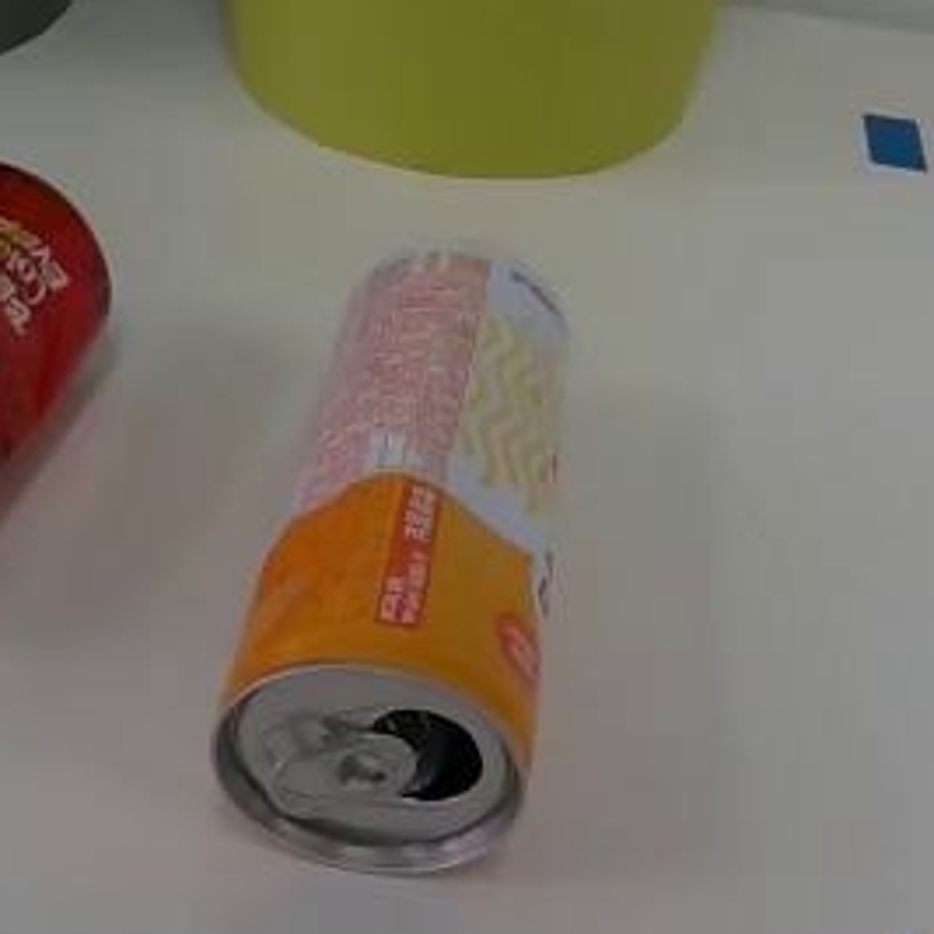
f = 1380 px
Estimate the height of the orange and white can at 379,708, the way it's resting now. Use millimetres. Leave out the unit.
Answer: 52
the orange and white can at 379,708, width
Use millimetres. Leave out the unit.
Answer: 49
